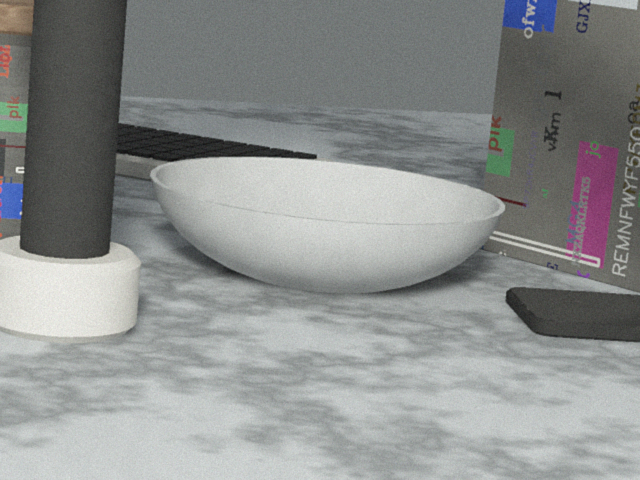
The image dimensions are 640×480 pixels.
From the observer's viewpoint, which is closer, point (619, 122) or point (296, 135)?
point (619, 122)

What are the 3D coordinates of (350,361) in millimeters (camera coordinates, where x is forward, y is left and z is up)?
(747, -13, -54)

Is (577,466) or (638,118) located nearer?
(577,466)

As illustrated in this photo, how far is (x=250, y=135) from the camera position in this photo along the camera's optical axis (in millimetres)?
1410

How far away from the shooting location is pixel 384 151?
1.392 metres

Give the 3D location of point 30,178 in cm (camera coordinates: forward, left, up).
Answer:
(73.6, 12.6, 2.7)

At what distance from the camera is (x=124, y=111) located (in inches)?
58.38

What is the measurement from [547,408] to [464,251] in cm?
17.0

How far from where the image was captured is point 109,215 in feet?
2.456

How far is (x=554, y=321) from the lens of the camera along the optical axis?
2.703ft

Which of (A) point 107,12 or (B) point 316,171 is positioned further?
(B) point 316,171

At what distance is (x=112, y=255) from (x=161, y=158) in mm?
405

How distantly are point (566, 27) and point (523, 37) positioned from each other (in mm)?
31

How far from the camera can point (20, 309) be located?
28.67 inches

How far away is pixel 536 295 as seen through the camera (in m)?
0.876

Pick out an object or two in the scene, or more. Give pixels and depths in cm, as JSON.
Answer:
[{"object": "bowl", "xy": [321, 241], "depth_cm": 81.7}]

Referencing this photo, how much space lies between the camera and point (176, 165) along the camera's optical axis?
93.8 centimetres

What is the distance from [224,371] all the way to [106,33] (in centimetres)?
15.2
